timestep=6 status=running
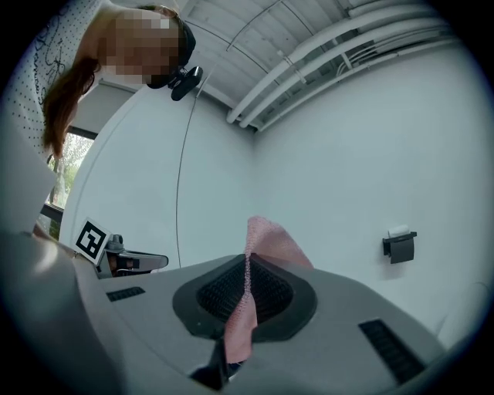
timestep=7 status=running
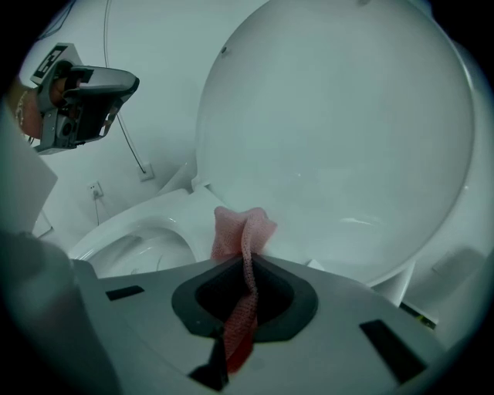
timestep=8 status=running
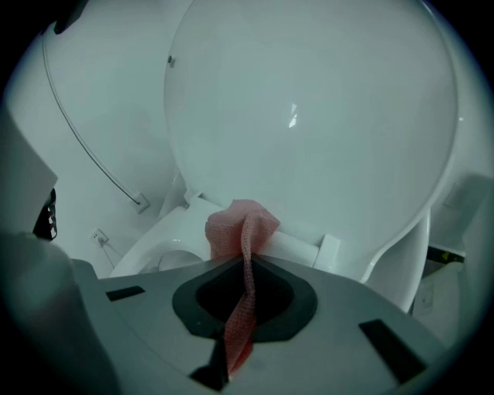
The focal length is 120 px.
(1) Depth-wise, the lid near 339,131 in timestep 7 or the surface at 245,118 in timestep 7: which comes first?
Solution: the lid near 339,131 in timestep 7
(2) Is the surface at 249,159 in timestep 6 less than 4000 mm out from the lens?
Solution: yes
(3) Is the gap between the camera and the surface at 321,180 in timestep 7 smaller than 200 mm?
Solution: yes
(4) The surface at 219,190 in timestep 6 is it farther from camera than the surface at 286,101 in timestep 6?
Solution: no
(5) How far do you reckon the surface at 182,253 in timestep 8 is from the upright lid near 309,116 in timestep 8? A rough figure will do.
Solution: 326 mm
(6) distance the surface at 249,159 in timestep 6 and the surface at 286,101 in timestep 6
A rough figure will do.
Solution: 1007 mm
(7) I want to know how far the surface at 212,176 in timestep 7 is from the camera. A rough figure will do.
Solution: 227 mm
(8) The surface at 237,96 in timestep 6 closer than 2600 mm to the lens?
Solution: yes
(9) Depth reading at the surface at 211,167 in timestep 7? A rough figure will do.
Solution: 223 mm
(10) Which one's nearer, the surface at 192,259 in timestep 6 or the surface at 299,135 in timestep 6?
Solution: the surface at 192,259 in timestep 6
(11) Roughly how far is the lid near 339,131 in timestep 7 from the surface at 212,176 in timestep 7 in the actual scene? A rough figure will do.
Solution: 211 mm
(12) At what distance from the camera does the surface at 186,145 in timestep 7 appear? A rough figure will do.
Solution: 653 mm
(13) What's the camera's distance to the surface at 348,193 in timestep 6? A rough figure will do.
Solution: 641 mm
